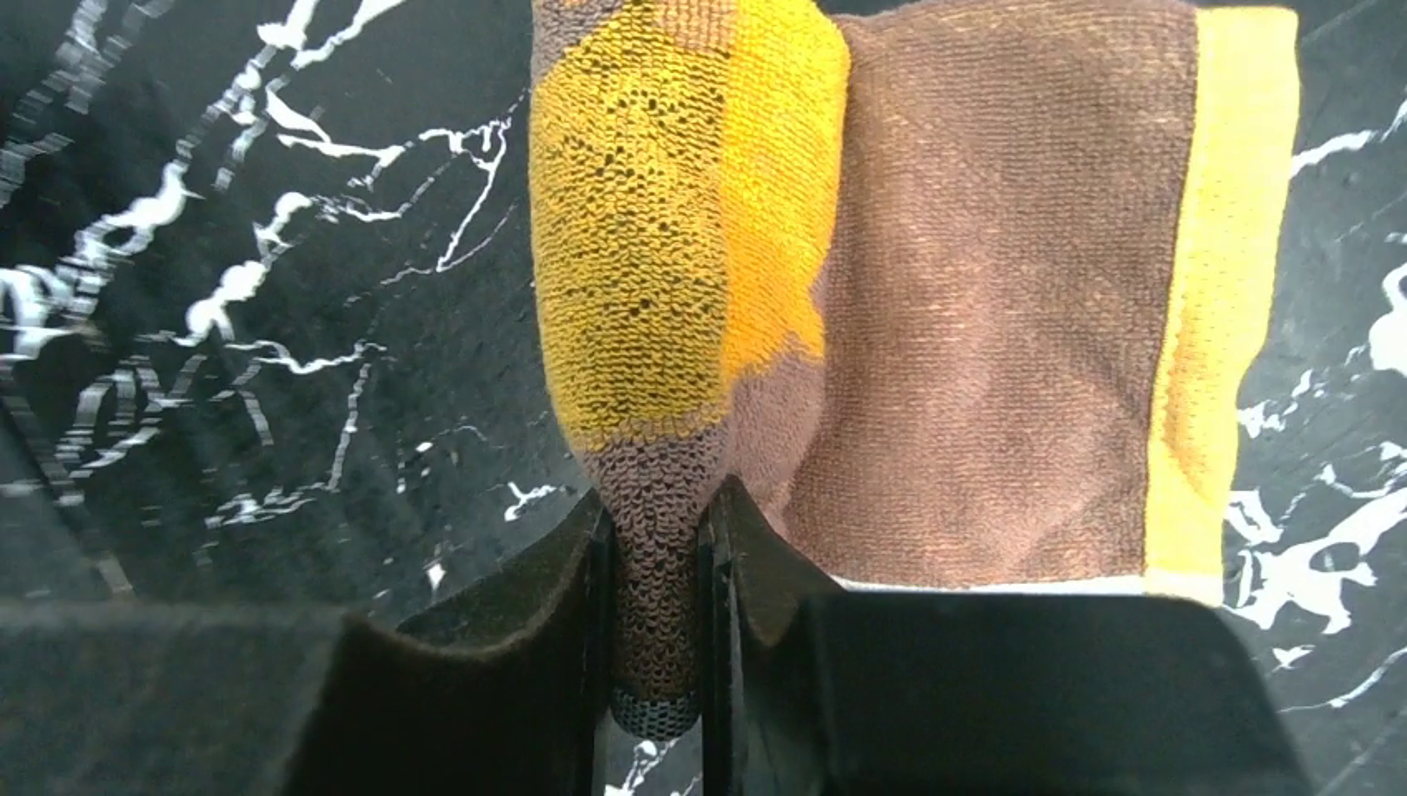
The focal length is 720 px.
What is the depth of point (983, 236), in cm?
13.7
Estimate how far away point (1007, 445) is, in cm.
14.1
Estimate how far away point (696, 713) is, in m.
0.113
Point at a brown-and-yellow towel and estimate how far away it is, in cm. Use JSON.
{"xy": [906, 223], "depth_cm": 13.8}
